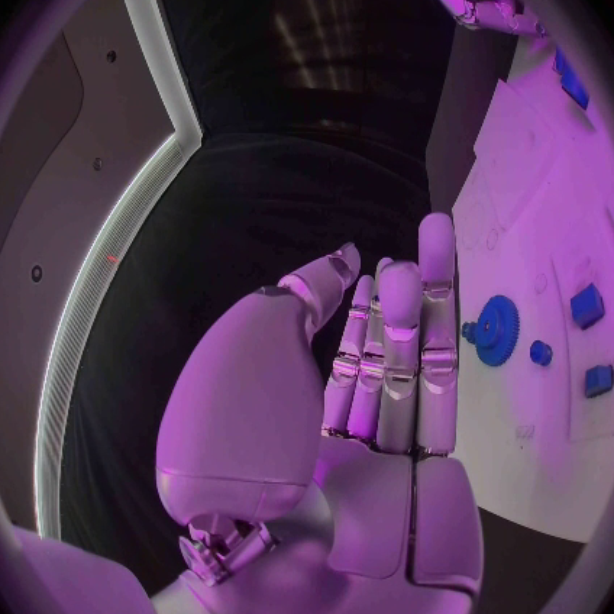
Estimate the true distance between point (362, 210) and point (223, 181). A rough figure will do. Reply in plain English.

A string stretched from point (362, 210) to point (223, 181) would measure 77 cm.

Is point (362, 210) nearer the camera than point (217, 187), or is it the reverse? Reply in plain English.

Between point (217, 187) and point (362, 210), the nearer to the camera turns out to be point (362, 210).

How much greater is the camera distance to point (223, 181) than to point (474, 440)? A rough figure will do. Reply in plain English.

From the viewpoint, point (223, 181) is farther than point (474, 440) by approximately 85 cm.

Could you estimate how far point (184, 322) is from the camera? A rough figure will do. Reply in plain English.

Point (184, 322) is at a depth of 76 cm.

